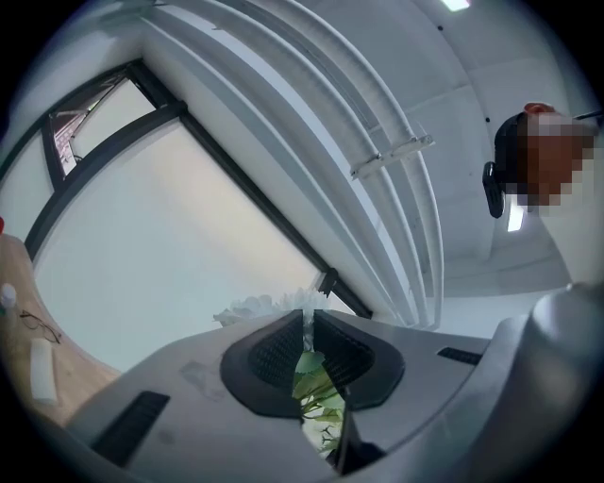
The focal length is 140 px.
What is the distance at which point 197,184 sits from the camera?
0.66 m

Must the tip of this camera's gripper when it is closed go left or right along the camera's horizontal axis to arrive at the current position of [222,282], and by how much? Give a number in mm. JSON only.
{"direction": "left", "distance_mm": 456}

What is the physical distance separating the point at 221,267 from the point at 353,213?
0.87 meters

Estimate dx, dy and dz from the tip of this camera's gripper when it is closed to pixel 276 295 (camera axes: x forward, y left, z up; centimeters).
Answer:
(78.5, 19.2, -31.3)

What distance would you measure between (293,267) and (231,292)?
44.4 centimetres

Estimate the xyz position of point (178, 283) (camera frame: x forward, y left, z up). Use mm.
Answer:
(560, 624, -215)

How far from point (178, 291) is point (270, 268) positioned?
1.765ft

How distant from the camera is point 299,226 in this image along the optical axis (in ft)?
3.03

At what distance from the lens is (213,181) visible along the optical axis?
0.72 meters

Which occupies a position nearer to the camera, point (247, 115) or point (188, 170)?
point (247, 115)

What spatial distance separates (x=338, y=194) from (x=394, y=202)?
0.33 m

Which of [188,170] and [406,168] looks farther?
[188,170]

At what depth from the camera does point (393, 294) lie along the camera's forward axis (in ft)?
4.31

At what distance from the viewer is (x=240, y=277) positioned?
76.9 cm

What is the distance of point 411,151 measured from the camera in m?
0.46

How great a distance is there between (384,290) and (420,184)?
977 mm

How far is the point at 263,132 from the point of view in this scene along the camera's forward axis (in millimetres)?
590

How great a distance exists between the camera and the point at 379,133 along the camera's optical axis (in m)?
0.49

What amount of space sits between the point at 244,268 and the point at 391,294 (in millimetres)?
1392

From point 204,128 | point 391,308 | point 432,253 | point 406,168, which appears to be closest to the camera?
point 406,168

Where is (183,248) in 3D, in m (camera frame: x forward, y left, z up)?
(0.596, 0.611, -0.041)

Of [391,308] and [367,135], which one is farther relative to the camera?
[391,308]

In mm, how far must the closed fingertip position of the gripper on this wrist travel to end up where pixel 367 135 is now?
741

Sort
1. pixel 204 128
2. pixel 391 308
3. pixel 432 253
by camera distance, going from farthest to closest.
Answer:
pixel 391 308, pixel 432 253, pixel 204 128

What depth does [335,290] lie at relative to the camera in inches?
46.39

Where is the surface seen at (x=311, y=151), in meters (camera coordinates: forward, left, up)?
(0.703, -0.043, 0.488)

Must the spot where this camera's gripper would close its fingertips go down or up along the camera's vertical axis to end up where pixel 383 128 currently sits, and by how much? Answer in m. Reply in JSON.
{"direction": "up", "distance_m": 0.522}
